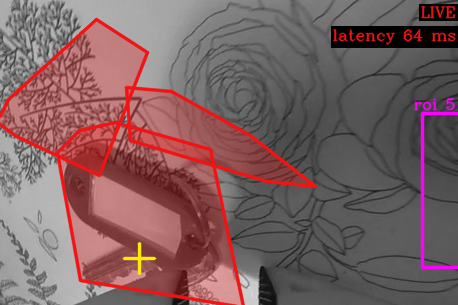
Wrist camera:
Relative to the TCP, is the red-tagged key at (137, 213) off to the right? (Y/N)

N

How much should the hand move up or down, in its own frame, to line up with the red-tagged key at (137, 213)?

Up by 0.9 cm

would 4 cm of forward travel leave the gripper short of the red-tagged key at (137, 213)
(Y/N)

N

